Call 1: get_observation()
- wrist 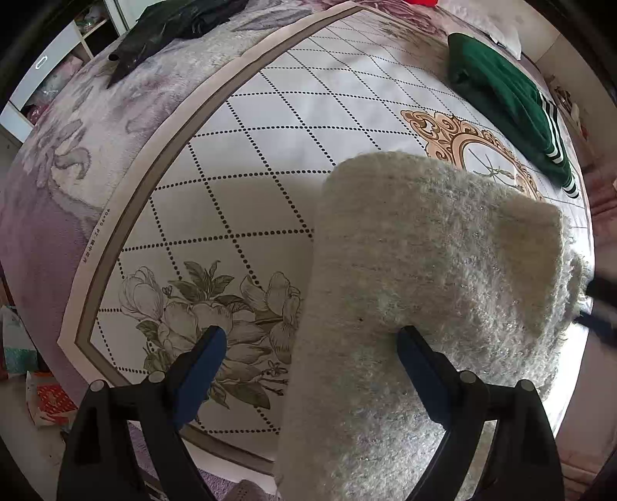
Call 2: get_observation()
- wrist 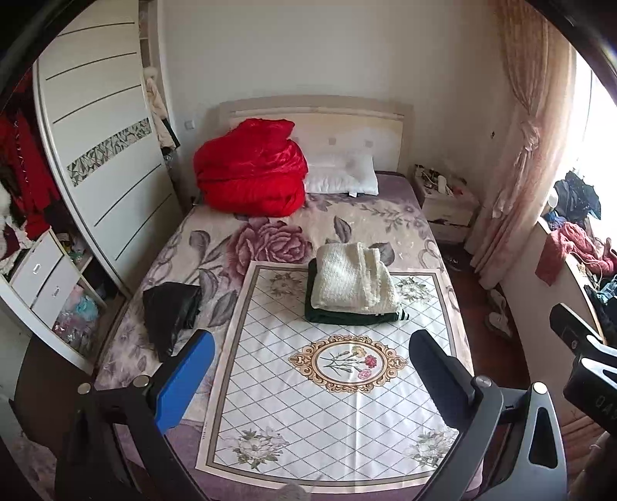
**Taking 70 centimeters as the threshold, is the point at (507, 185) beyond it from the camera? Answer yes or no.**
yes

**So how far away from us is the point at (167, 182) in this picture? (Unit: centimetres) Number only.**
161.8

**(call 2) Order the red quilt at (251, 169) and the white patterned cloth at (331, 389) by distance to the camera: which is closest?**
white patterned cloth

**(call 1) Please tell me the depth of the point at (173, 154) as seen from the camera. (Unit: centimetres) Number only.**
19.6

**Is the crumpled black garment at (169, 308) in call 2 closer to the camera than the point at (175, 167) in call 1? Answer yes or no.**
no

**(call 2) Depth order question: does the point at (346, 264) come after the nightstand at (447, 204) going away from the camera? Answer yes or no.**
no

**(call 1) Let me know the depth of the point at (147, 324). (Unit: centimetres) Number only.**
16.9

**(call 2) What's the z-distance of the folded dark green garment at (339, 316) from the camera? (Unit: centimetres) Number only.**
79.6

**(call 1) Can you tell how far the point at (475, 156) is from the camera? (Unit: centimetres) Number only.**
23.4

